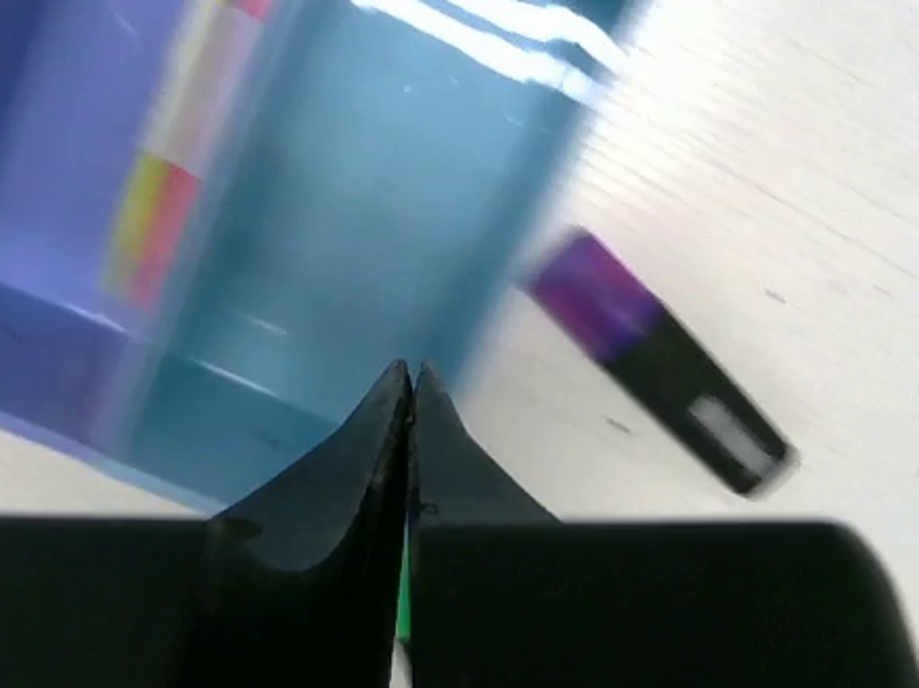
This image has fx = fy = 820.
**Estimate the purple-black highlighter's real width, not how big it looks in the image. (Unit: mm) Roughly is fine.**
26 mm

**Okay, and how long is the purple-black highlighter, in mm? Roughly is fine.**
103 mm

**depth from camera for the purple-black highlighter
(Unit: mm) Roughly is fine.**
250 mm

